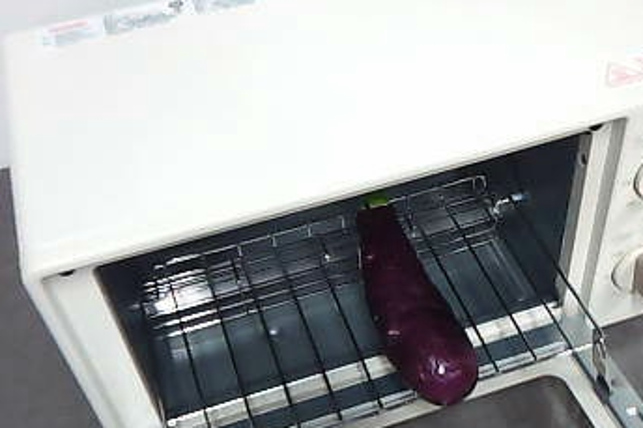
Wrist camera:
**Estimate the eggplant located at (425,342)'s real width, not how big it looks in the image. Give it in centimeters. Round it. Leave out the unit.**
4

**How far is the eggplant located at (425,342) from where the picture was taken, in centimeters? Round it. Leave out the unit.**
44

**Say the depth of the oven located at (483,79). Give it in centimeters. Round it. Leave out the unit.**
44

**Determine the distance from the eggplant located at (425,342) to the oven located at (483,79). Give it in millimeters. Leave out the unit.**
139

